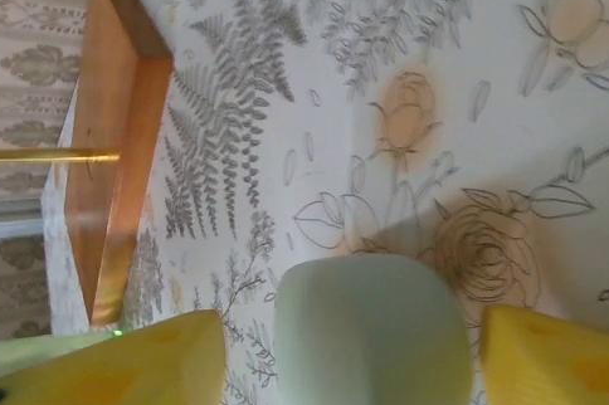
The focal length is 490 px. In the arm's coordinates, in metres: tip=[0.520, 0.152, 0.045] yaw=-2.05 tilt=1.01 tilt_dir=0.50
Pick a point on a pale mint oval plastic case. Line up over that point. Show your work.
Pale mint oval plastic case: at (370, 349)
Going straight down, the gripper lands at: (354, 333)
Gap right in the picture ≈ 0.004 m
Gap up in the picture ≈ -0.001 m
Picture right, in the arm's axes = (cos(yaw), sin(yaw)) = (cos(-2.05), sin(-2.05)) = (-0.461, -0.887)
Picture up, in the arm's axes = (-sin(yaw), cos(yaw)) = (0.887, -0.461)
Move = gap right × picture right + gap up × picture up = 0.004 × (-0.461, -0.887) + (-0.001) × (0.887, -0.461) = (-0.003, -0.003) m
Target = tip + move = (0.520, 0.152) + (-0.003, -0.003) = (0.517, 0.149) m
Distance to move = √((-0.003)² + (-0.003)²) = 0.004 m
Lined up before moving (within 0.02 m)? 0.004 < 0.02, so yes
